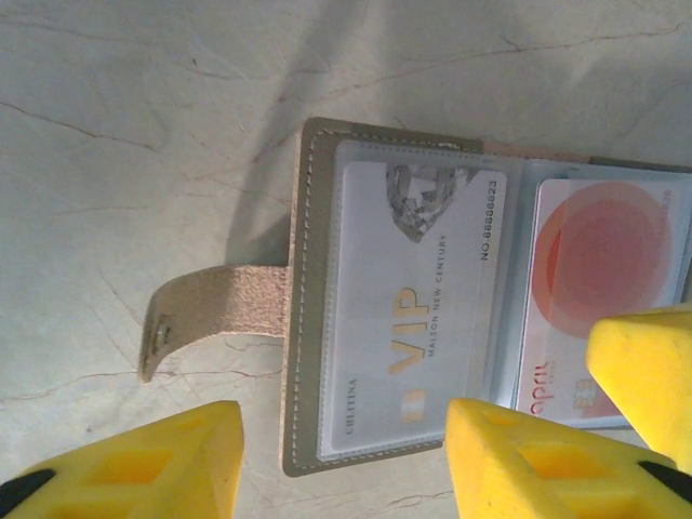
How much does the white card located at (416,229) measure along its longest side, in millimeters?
90 mm.

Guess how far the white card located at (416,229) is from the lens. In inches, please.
4.9 in.

